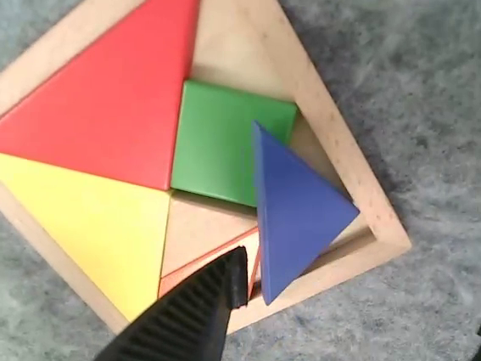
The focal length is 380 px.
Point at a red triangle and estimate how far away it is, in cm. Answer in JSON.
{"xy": [111, 98], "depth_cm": 12.8}
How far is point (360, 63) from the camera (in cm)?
12.1
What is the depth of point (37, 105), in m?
0.131
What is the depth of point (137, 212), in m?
0.144
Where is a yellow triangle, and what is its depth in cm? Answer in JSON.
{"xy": [94, 235], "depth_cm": 15.2}
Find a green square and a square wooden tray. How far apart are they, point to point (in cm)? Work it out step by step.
Green square: pixel (225, 137), depth ≈ 12.9 cm
Square wooden tray: pixel (339, 159), depth ≈ 12.8 cm
Difference in the image plane ≈ 3.9 cm
Depth difference = 12.9 - 12.8 = 0.1 cm
Distance = sqrt(difference in the image plane^2 + depth difference^2) = sqrt(3.9^2 + 0.1^2) = 3.9 cm
